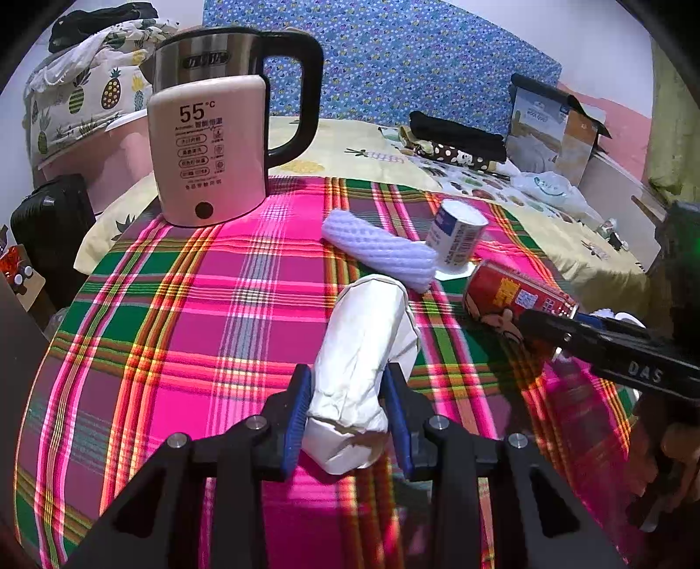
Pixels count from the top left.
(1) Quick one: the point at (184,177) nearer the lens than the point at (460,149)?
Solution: yes
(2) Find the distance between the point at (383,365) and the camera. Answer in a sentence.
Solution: It's about 4.3 in away.
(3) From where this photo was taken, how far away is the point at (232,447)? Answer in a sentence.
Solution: It's 2.5 in away.
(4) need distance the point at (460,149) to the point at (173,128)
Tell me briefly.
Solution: Just about 40.6 in.
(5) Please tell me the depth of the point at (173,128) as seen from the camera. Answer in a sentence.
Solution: The camera is 6.8 in from the point at (173,128).
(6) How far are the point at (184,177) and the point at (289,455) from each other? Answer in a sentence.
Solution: It's about 10.4 in.
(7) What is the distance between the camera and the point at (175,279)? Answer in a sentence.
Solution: It's roughly 7.6 in from the lens.
